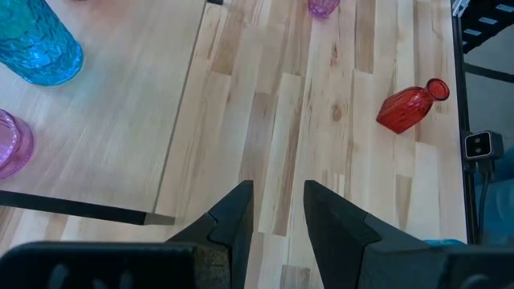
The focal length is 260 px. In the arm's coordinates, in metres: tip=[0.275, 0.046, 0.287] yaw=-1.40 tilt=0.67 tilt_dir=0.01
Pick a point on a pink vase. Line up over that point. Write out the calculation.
Pink vase: at (17, 140)
Going straight down, the gripper lands at: (241, 220)
Error right in the picture ≈ -0.208 m
Error up in the picture ≈ 0.061 m
Picture right, in the arm's axes = (cos(yaw), sin(yaw)) = (cos(-1.40), sin(-1.40)) = (0.170, -0.985)
Picture up, in the arm's axes = (-sin(yaw), cos(yaw)) = (0.985, 0.170)
Move = error right · picture right + error up · picture up = -0.208 · (0.170, -0.985) + 0.061 · (0.985, 0.170) = (0.025, 0.215) m
Target = tip + move = (0.275, 0.046) + (0.025, 0.215) = (0.300, 0.261) m
Length of the move = √(0.025² + 0.215²) = 0.216 m
Already lined up (within 0.02 m)? 0.216 ≥ 0.02, so no
